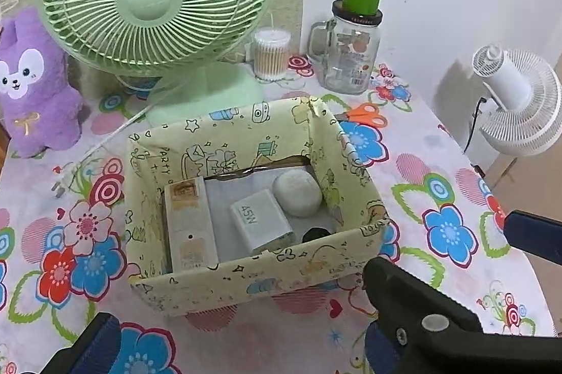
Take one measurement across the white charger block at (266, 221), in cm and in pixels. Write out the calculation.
Actual span ≈ 4.6 cm
Opposite edges: (240, 235), (283, 213)
Apparent span = √((283 − 240)² + (235 − 213)²) = 48 px
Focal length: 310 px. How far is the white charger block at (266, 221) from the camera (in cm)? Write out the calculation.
Distance from the camera = focal length × actual span ÷ apparent span = 310 × 4.6 ÷ 48 = 29.7 cm
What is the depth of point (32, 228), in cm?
34.4
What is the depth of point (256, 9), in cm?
24.0
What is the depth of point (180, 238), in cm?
29.7
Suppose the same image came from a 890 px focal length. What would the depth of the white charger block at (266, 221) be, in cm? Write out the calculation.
Distance from the camera = focal length × actual span ÷ apparent span = 890 × 4.6 ÷ 48 = 85.3 cm
